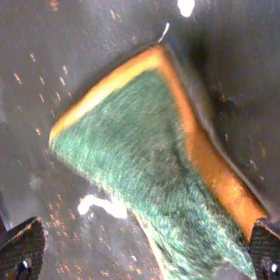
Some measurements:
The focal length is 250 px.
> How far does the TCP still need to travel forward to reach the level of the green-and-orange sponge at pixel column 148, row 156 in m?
0.026
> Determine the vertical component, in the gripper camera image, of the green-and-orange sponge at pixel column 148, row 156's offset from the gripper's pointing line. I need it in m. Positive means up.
0.018
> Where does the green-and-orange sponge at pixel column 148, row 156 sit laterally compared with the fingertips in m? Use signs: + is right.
0.001
